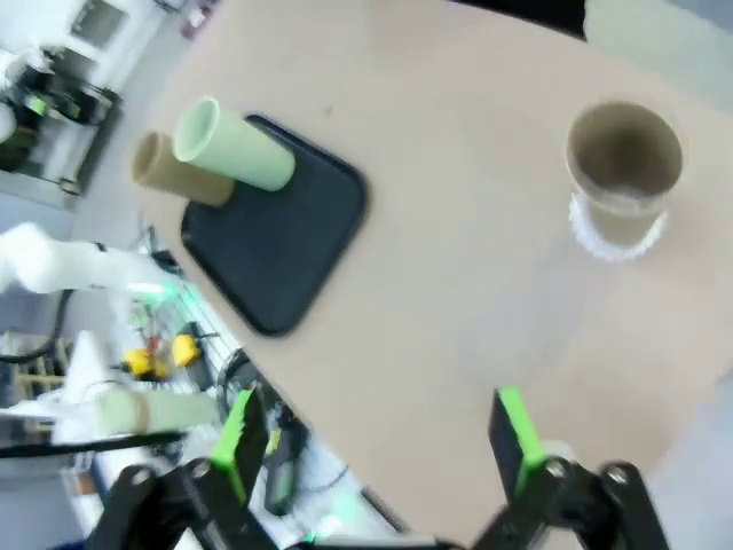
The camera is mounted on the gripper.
Guess how far the tray located at 288,253 is from the lens. Roughly is fine.

22 inches

what depth is the mint cup located at 235,142 at
Roughly is fine.

19 inches

Can you tell how far point 119,494 is from the camera? Roughly is fine.

3 inches

